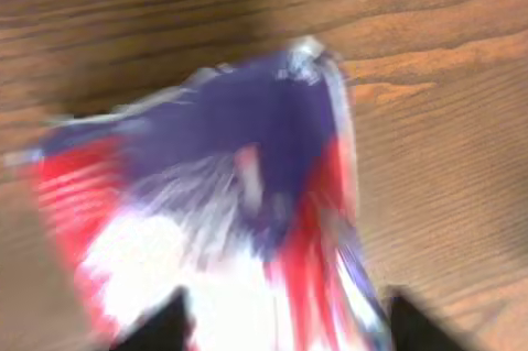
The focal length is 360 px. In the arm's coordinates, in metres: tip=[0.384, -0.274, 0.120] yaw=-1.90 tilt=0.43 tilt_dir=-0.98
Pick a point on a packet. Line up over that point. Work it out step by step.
Packet: pixel (195, 184)
Going straight down, the gripper lands at: (234, 217)
Offset right in the picture ≈ -0.020 m
Offset up in the picture ≈ 0.018 m
Picture right, in the arm's axes = (cos(yaw), sin(yaw)) = (cos(-1.90), sin(-1.90)) = (-0.323, -0.946)
Picture up, in the arm's axes = (-sin(yaw), cos(yaw)) = (0.946, -0.323)
Move = offset right · picture right + offset up · picture up = -0.020 · (-0.323, -0.946) + 0.018 · (0.946, -0.323) = (0.023, 0.013) m
Goal = tip + move = (0.384, -0.274) + (0.023, 0.013) = (0.407, -0.261) m
Distance to move = √(0.023² + 0.013²) = 0.026 m
Lined up already (within 0.02 m)? 0.026 ≥ 0.02, so no
